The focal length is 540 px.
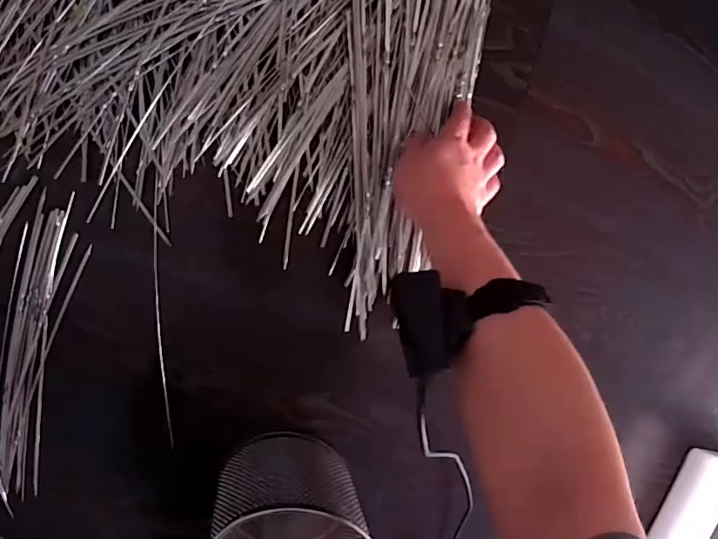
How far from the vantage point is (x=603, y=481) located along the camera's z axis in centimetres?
26.0

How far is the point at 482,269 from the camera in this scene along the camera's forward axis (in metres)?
0.368

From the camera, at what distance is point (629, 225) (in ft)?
1.918

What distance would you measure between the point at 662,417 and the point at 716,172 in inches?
13.82

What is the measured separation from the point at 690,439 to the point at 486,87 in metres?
0.594

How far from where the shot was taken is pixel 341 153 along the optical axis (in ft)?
1.650

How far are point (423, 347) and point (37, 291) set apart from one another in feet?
1.258

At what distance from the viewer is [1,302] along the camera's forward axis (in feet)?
1.498

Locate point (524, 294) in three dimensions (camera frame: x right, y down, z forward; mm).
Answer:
(114, 17, 357)

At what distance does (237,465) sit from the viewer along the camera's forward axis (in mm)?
487

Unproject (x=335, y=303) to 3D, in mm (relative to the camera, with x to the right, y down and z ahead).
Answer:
(-23, 33, 518)

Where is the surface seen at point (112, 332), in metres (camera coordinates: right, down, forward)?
(-0.241, 0.059, 0.481)

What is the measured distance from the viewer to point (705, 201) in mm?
602

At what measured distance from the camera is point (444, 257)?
15.86 inches

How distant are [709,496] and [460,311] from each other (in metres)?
0.554

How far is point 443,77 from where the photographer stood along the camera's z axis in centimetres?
50.1

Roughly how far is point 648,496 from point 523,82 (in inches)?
24.70
